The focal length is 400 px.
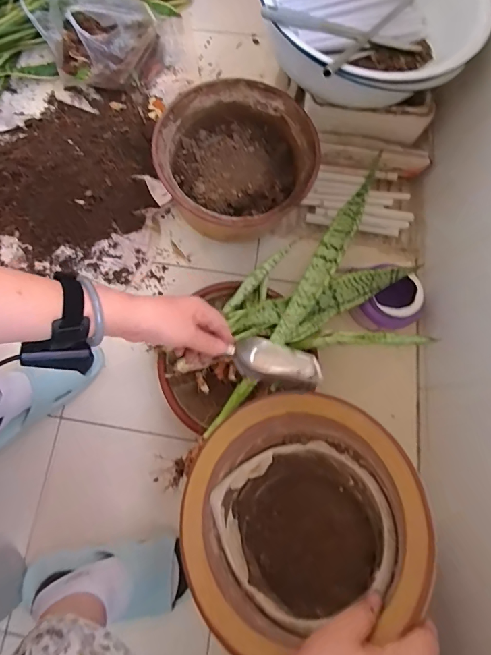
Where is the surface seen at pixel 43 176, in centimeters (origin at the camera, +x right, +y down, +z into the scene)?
(-39.1, -29.3, 70.5)

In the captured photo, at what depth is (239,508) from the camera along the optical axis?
57.9cm

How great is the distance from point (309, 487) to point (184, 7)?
41.69 inches

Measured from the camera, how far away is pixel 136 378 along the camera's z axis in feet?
2.553

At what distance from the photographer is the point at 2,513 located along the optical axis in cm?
67.5

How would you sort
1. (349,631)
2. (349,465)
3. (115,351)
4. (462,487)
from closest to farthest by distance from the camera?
(349,631) → (349,465) → (462,487) → (115,351)

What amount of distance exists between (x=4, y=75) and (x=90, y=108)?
0.717 feet

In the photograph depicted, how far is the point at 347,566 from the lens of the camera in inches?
22.07

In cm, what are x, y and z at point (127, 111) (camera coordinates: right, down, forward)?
(-25.6, -46.9, 78.3)

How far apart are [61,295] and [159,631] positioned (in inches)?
24.33

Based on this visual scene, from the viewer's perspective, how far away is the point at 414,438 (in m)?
0.733

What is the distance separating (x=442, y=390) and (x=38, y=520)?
27.01 inches

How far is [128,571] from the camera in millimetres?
627

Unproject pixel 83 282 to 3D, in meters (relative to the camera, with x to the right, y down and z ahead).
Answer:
(-0.163, -0.047, 0.387)

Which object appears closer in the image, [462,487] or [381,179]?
[462,487]

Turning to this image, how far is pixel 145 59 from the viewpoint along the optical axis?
29.99 inches

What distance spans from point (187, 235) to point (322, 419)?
1.380ft

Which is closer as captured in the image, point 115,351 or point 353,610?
point 353,610

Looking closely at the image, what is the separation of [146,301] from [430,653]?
376 mm

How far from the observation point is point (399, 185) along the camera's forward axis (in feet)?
2.656

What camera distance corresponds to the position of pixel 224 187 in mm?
646

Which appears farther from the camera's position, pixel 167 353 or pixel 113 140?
pixel 113 140

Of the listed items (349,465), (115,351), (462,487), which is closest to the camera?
(349,465)
